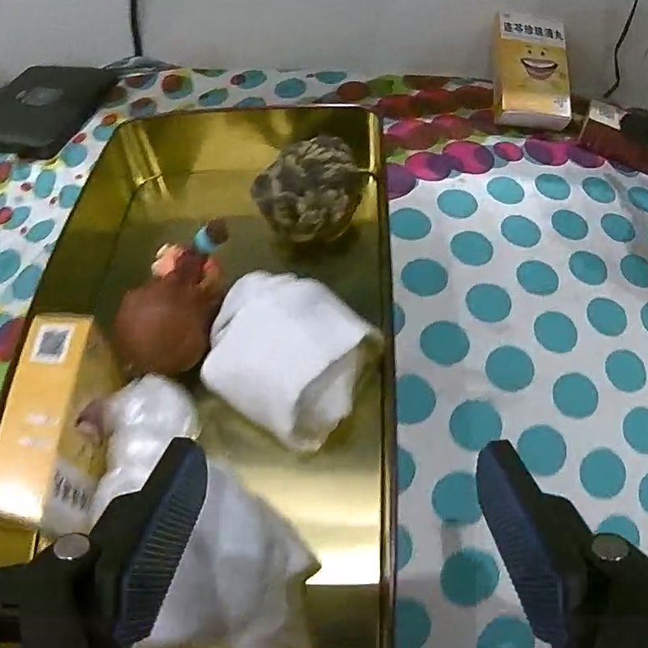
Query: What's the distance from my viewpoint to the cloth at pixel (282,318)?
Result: ~18.5 centimeters.
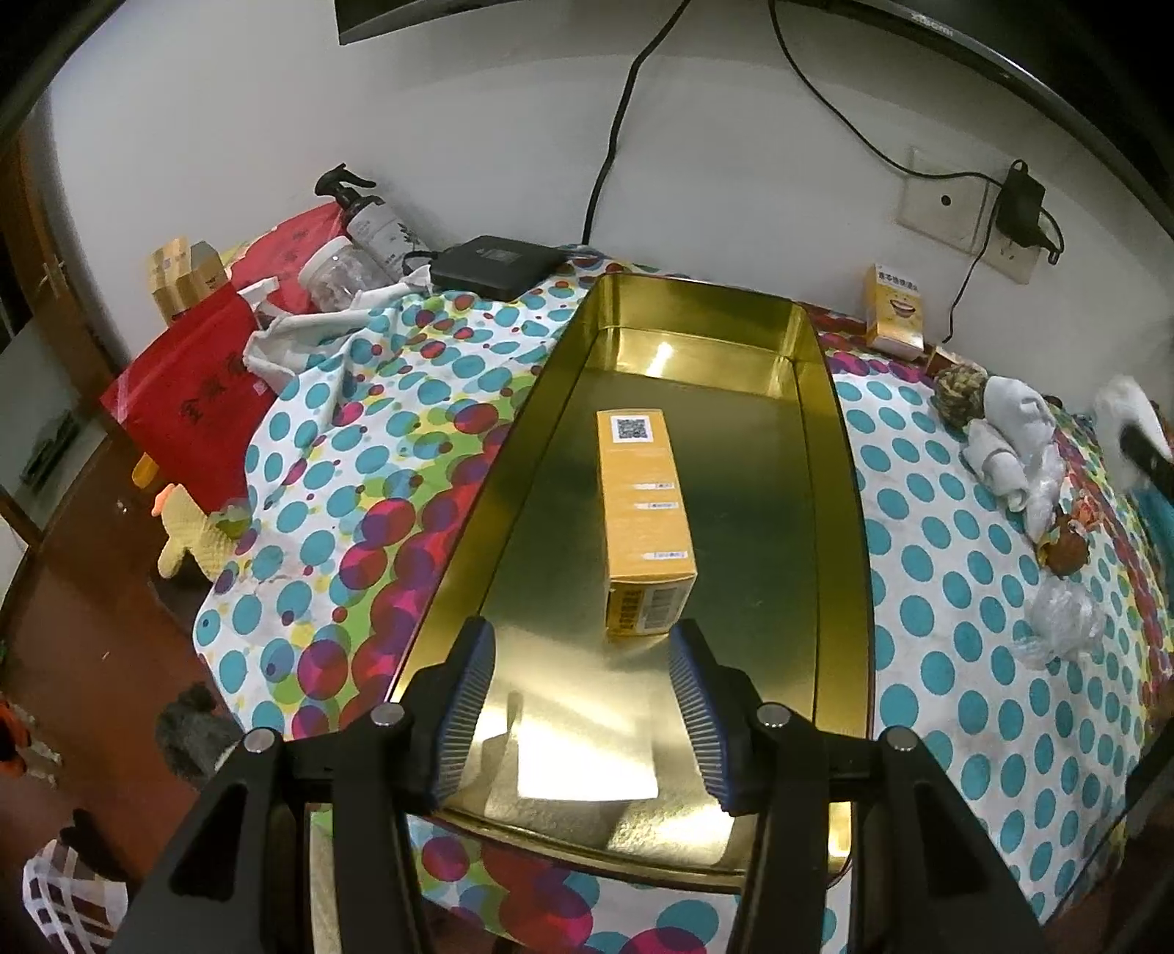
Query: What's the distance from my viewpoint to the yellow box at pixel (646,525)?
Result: ~15.7 centimeters.
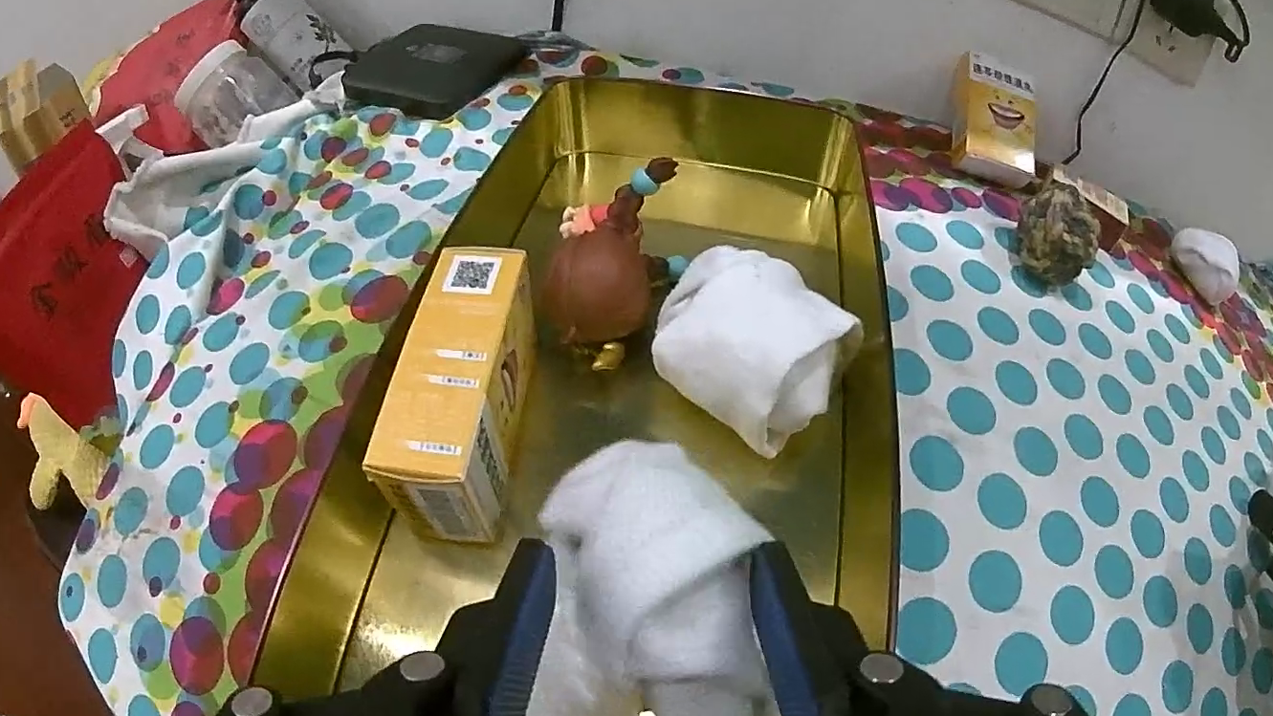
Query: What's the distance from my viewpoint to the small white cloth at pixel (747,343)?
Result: ~17.2 centimeters.
